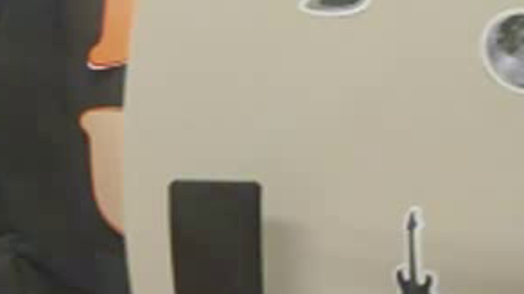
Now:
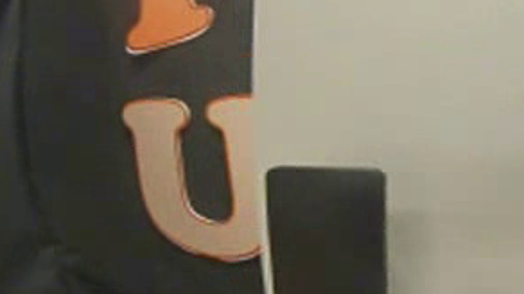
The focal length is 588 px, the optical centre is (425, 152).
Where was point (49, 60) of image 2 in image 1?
[16, 66]
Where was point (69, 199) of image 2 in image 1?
[26, 196]
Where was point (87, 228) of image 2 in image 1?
[41, 223]
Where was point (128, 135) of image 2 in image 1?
[85, 139]
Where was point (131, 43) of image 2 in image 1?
[93, 60]
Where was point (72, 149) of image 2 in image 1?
[32, 150]
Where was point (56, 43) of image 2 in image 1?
[23, 52]
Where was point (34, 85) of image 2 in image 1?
[1, 89]
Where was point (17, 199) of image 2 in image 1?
out of view
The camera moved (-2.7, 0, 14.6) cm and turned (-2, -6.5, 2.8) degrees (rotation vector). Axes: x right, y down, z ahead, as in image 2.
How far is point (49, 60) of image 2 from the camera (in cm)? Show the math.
In image 1: (16, 66)
Lens distortion: too large to triangulate
Estimated depth ≈ 103.2 cm
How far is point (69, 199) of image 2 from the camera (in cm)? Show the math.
In image 1: (26, 196)
Lens distortion: too large to triangulate
Estimated depth ≈ 102.1 cm
